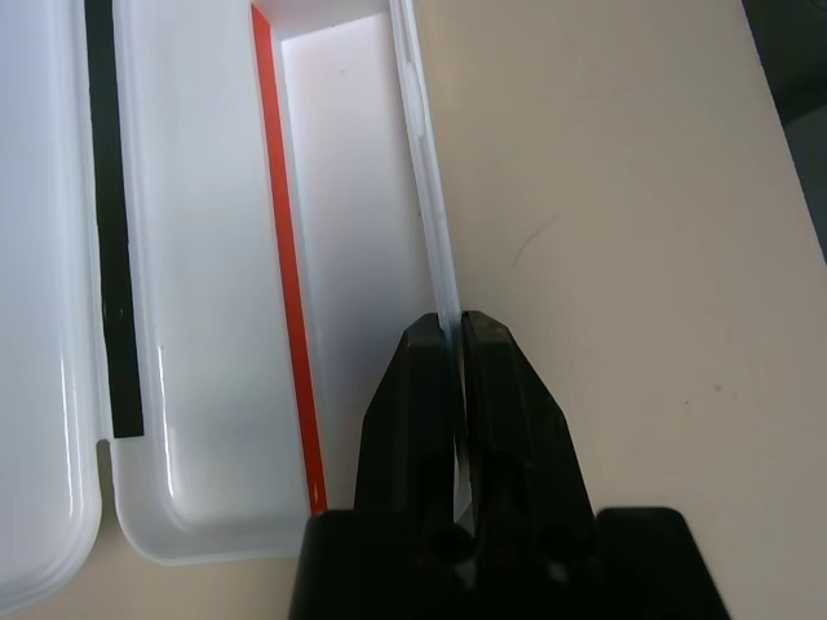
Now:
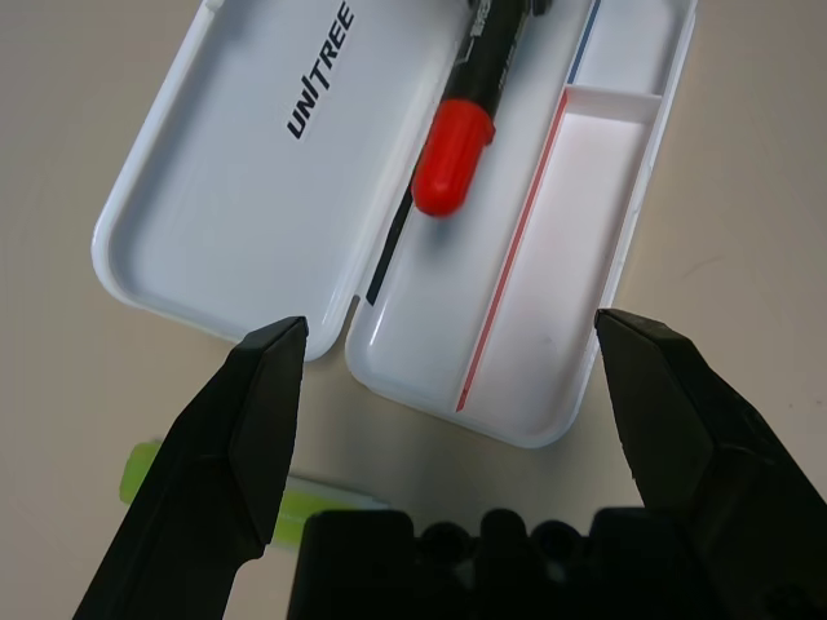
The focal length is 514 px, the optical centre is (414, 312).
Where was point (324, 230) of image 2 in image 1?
out of view
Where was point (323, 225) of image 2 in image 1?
out of view
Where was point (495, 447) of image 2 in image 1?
hidden
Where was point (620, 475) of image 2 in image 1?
hidden
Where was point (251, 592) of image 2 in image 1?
out of view
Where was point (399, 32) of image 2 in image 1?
out of view
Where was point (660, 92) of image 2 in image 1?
out of view
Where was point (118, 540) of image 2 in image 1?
on the gripper
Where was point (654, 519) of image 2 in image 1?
on the gripper
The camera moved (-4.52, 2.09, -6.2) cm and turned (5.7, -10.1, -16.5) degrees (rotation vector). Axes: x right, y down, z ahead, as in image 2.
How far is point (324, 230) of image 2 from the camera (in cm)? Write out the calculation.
Same point in image 1: out of view, so can't triangulate
Depth by eye ≈ 18.6 cm
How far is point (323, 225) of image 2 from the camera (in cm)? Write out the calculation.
Same point in image 1: out of view, so can't triangulate
Depth by eye ≈ 18.5 cm
